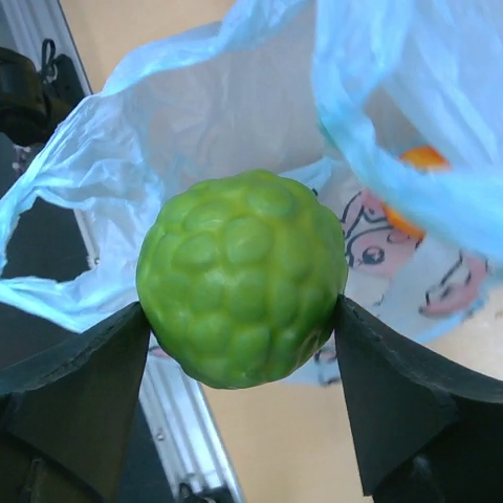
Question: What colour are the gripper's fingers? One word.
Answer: Black

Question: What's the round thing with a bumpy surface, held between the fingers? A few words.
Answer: A green custard apple, possibly a toy

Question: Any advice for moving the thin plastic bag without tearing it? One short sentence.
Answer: Pinch it gently by a gathered edge and lift slowly so it doesn't snag or rip.

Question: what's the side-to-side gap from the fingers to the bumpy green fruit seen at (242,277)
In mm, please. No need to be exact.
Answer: right 1

